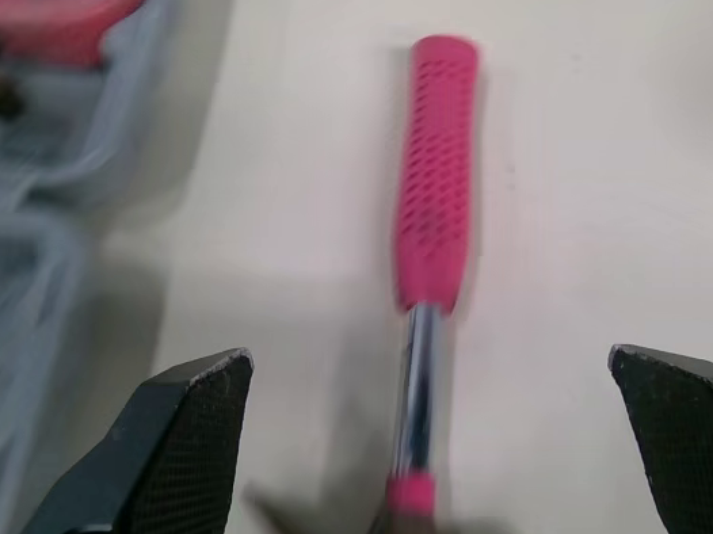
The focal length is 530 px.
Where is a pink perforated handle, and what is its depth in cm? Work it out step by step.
Location: (434, 213)
Edge pixels: (402, 171), (471, 177)
Apparent size = √((471 - 402)² + (177 - 171)²) = 69 px
Physical size ≈ 2.1 cm
Distance from the camera = focal length · physical size / apparent size = 530 · 2.1 / 69 = 16.1 cm
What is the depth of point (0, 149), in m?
0.14
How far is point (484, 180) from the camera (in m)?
0.17
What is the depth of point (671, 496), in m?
0.08
